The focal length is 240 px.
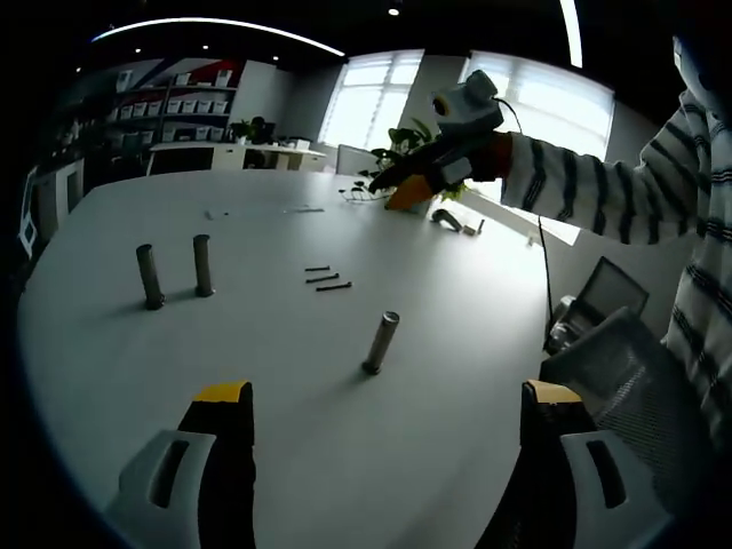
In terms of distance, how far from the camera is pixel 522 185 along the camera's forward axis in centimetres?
25.1

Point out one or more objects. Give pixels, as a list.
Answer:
- striped sleeve [596, 189]

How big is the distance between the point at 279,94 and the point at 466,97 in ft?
19.17

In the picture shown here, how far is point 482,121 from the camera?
208mm

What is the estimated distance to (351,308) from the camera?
284mm

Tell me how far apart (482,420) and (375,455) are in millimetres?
111

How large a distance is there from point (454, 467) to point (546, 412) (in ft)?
0.40

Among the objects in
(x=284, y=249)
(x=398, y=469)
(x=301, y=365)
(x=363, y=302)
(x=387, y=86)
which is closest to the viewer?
(x=398, y=469)

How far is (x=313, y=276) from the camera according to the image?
319 mm

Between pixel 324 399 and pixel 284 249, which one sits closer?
pixel 324 399

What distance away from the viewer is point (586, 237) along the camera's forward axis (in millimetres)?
1664

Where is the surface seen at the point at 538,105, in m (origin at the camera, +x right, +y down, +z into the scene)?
(1.593, -1.792, 1.609)

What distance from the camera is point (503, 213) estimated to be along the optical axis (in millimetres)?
2184

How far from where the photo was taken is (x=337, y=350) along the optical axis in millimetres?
221

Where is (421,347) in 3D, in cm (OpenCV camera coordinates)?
(4.3, 7.4, 26.0)

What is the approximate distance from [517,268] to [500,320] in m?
0.45

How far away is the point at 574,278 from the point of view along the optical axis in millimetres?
1799

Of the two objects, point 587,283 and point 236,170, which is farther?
point 587,283
